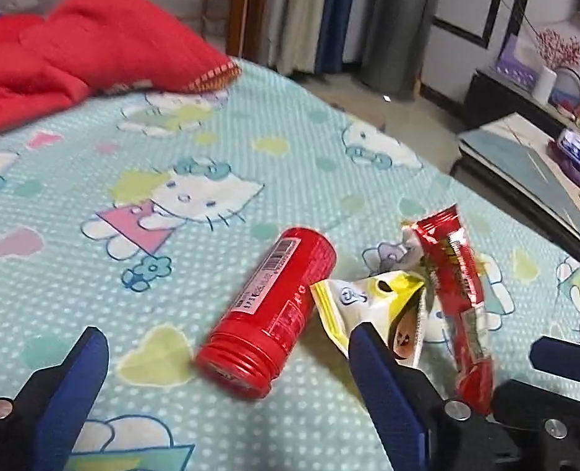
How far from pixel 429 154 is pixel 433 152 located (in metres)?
0.04

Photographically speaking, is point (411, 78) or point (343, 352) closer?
point (343, 352)

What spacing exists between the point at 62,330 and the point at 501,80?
2160 mm

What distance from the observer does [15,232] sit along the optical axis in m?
0.19

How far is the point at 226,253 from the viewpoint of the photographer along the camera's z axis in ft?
0.71

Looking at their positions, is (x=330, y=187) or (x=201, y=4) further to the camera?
(x=201, y=4)

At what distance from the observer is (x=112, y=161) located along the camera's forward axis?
0.27 metres

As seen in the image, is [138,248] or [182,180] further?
[182,180]

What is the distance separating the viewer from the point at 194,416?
0.468 ft

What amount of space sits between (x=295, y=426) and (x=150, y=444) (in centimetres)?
6.2

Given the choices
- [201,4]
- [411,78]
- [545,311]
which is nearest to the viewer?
[545,311]

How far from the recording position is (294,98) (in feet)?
1.34

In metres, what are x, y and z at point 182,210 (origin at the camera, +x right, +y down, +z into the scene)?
(-0.069, -0.016, 0.239)

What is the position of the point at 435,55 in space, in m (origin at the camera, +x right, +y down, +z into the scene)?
(1.006, -1.168, 2.205)

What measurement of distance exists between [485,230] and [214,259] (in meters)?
0.23

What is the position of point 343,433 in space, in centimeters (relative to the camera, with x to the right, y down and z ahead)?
(2.7, 8.6, 15.2)

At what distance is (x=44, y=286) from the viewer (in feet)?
0.55

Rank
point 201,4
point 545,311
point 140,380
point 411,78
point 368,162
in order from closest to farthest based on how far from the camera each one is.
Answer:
point 140,380 → point 545,311 → point 368,162 → point 201,4 → point 411,78

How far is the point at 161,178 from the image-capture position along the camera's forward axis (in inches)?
10.25

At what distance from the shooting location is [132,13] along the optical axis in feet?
1.02

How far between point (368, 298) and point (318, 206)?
0.11m

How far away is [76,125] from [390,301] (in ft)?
0.96

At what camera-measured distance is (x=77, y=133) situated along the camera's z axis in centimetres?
28.4
